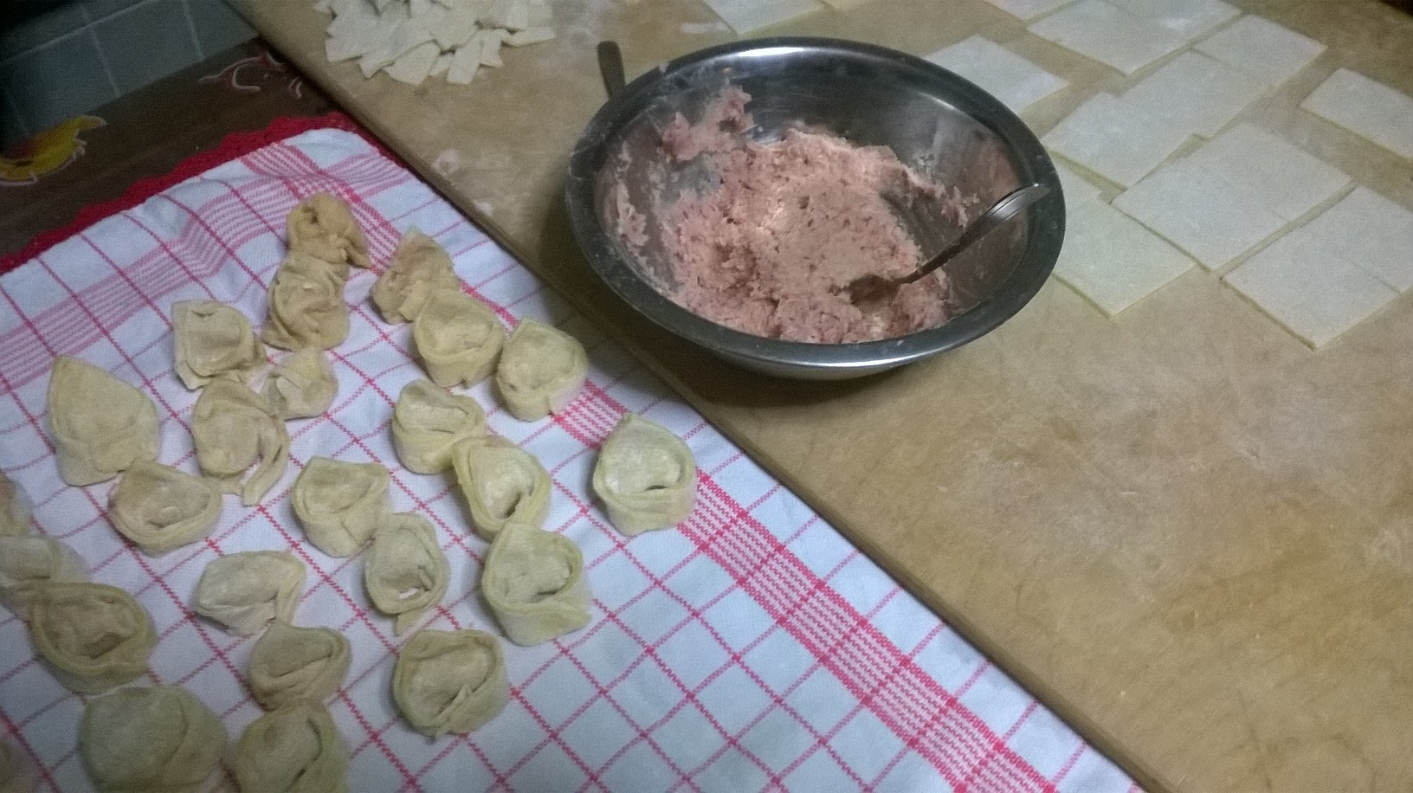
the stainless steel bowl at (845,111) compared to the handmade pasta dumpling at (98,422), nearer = The handmade pasta dumpling
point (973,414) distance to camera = 593 mm
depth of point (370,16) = 783 mm
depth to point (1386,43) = 782 mm
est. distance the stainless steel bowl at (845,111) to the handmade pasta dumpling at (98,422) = 395 mm
